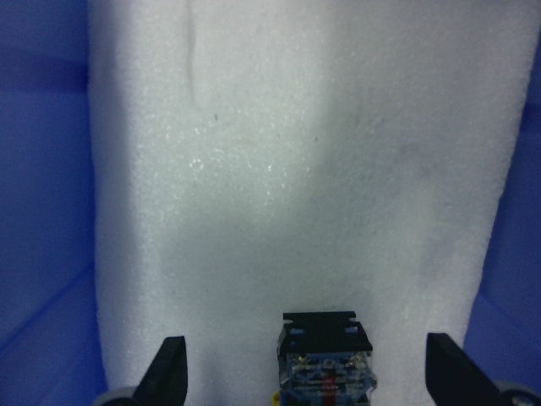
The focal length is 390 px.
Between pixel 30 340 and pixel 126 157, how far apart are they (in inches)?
2.85

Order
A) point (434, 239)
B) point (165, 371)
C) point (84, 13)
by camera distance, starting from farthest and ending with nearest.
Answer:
point (434, 239), point (84, 13), point (165, 371)

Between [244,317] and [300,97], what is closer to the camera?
[300,97]

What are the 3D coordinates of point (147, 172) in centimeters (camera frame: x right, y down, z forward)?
(-5.0, -1.3, 15.7)

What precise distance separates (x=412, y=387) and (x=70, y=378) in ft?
0.497

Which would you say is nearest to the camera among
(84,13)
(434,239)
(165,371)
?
(165,371)

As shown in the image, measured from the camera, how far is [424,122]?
156 mm

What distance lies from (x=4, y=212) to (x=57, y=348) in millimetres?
61

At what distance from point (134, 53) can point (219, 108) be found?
0.122 ft

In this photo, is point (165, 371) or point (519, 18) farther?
point (519, 18)

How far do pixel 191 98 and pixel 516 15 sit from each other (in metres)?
0.129

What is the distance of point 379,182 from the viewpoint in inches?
6.35

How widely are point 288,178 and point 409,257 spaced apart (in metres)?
0.063

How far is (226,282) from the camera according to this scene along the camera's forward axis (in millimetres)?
169

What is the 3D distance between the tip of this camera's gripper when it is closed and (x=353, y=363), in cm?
2.2

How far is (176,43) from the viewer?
0.485 feet

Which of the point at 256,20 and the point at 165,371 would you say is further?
the point at 256,20

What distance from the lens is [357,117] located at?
0.509 feet

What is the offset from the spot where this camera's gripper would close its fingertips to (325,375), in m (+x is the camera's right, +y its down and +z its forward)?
(0.008, 0.008, -0.011)

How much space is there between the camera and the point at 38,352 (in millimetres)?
134

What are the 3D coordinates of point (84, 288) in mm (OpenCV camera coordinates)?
(-78, 35, 162)

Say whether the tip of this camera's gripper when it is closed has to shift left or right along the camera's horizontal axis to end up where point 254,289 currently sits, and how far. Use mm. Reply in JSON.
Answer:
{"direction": "left", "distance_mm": 21}

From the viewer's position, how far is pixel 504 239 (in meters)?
0.163

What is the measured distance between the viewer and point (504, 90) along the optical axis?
0.509 feet

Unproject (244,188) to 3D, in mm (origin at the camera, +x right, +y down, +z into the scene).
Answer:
(-11, -7, 160)

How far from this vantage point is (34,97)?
122 millimetres

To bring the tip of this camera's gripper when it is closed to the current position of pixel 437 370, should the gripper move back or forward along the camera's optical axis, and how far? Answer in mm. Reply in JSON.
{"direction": "back", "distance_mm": 25}
